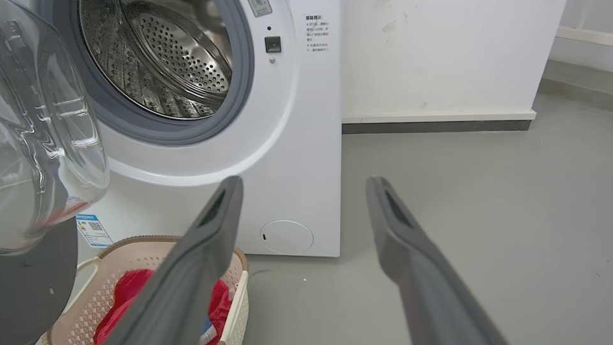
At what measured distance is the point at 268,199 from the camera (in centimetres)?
59.8

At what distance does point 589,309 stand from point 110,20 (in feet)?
3.996

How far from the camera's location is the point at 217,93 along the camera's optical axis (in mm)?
885

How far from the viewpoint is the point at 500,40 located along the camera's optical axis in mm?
945

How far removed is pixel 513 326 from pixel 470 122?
0.718 m

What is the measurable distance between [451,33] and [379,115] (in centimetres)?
33.0

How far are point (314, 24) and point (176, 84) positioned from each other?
0.608m

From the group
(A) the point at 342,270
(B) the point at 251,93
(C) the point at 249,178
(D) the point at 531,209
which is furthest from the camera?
(D) the point at 531,209

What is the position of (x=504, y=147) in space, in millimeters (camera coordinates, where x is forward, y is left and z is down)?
(1033, -644, -81)

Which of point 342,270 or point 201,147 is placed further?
point 342,270

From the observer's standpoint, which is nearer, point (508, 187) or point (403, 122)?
point (508, 187)

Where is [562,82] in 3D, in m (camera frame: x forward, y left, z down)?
(1.275, -1.043, -0.366)

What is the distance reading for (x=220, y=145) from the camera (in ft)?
1.812

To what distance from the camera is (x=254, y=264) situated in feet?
2.369

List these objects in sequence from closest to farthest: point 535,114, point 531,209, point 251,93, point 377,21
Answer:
point 251,93 → point 531,209 → point 377,21 → point 535,114

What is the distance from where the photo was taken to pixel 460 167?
0.968 metres

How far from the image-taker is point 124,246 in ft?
1.956

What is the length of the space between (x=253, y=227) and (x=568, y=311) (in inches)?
24.72

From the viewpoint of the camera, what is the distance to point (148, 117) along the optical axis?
1.927ft

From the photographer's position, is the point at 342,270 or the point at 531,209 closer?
the point at 342,270

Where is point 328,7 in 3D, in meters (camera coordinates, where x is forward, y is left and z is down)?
(0.391, -0.027, -0.208)

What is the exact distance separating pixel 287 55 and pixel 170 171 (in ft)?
1.049

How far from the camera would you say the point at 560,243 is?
0.719 meters
